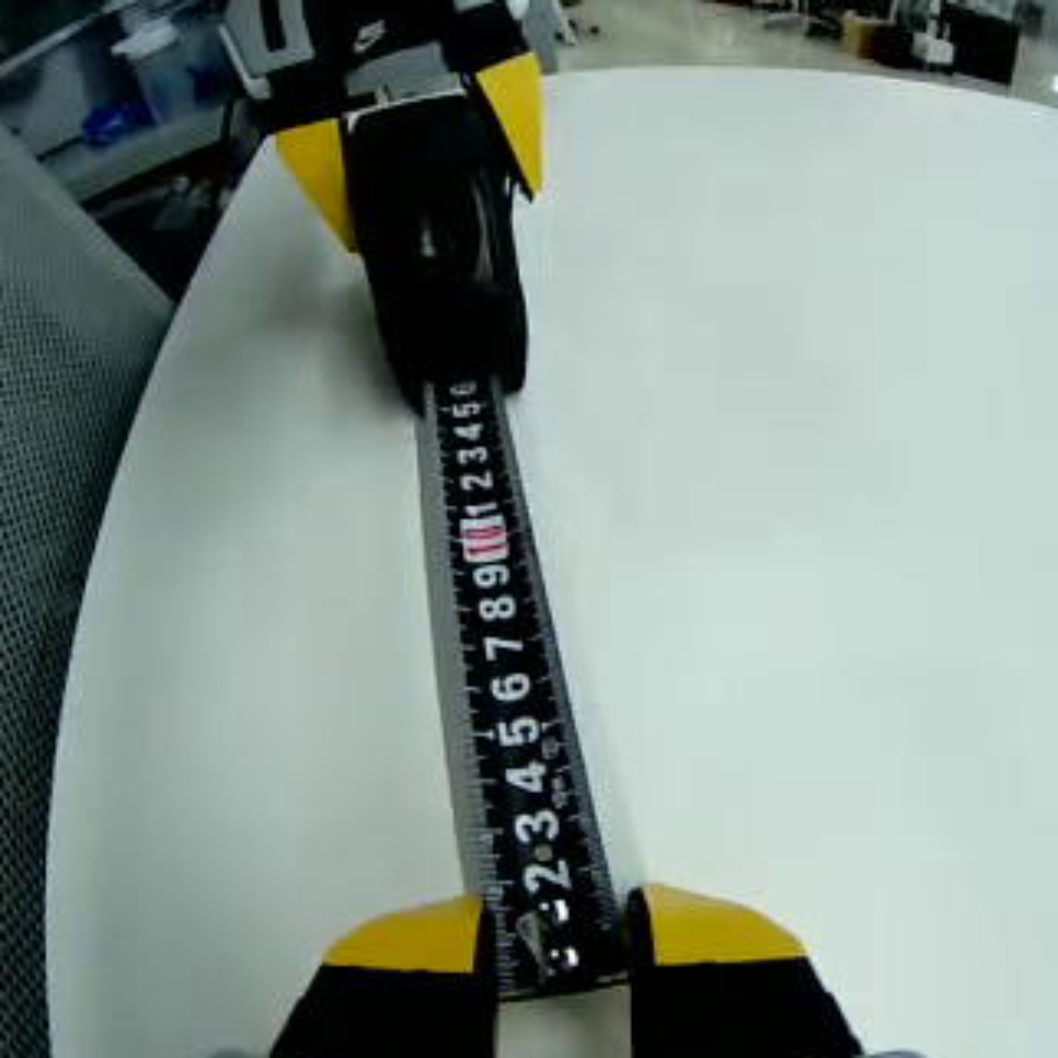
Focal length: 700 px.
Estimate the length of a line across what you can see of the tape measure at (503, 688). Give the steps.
Real span ~ 2.6 cm
Opposite edges: (446, 702), (564, 674)
Span in pixels = sqrt((564 - 446)**2 + (702 - 674)**2) = 121 px
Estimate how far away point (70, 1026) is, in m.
0.105
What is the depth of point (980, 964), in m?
0.110
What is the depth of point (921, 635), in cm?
15.7
